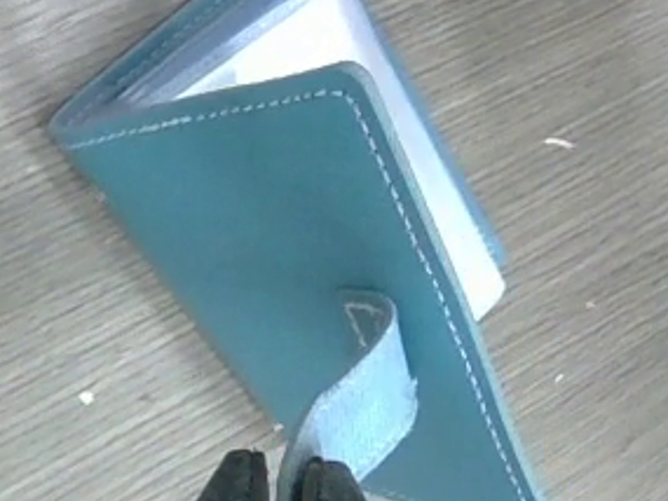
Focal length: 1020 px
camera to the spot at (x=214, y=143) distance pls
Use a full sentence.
From the viewpoint of this photo, the spot at (x=214, y=143) is 6.9 in away.

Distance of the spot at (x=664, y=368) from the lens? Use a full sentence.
The spot at (x=664, y=368) is at a depth of 12.8 in.

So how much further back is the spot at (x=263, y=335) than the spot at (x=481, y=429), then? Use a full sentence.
The extra depth of the spot at (x=263, y=335) over the spot at (x=481, y=429) is 1.3 in.

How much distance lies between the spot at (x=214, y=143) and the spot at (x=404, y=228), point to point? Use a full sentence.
As the crow flies, the spot at (x=214, y=143) to the spot at (x=404, y=228) is 1.4 in.

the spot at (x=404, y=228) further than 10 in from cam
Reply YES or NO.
NO

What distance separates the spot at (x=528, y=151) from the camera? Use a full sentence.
Looking through the camera, the spot at (x=528, y=151) is about 10.9 in away.

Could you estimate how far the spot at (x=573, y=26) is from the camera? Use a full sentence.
Measured from the camera, the spot at (x=573, y=26) is 10.9 in away.

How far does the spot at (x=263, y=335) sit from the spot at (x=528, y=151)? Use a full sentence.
The vector from the spot at (x=528, y=151) to the spot at (x=263, y=335) has a length of 4.1 in.

